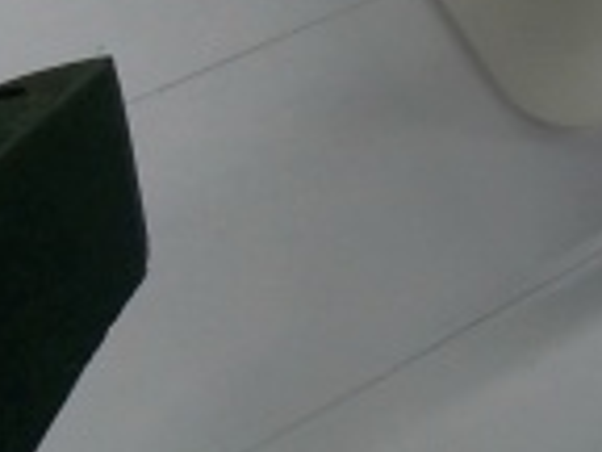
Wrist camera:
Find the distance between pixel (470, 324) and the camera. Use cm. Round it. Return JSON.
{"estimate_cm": 19}

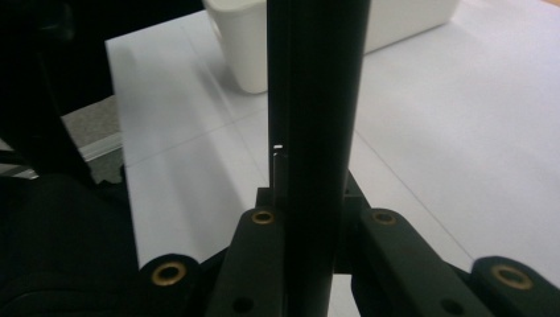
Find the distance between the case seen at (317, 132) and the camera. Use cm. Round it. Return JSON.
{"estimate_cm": 6}

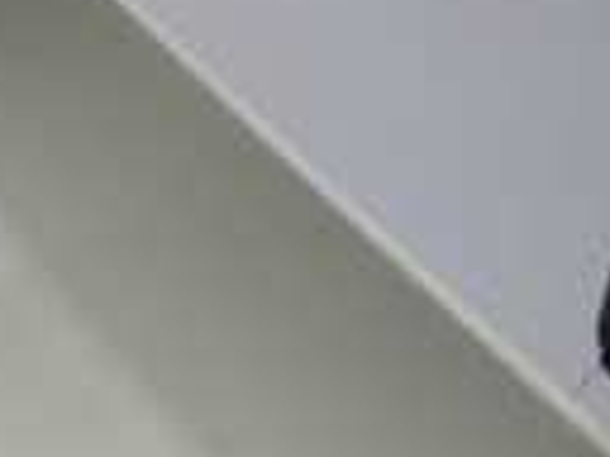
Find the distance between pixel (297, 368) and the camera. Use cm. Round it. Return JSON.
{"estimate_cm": 20}

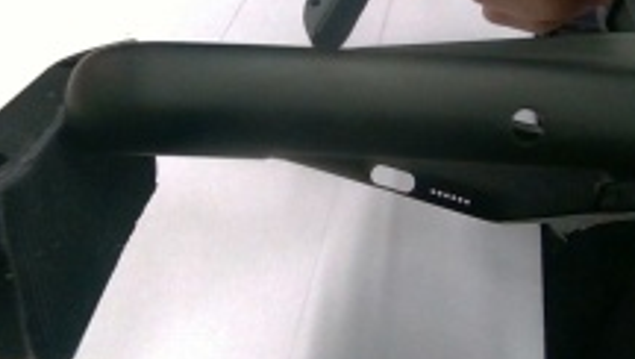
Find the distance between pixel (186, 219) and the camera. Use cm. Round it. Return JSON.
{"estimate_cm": 30}

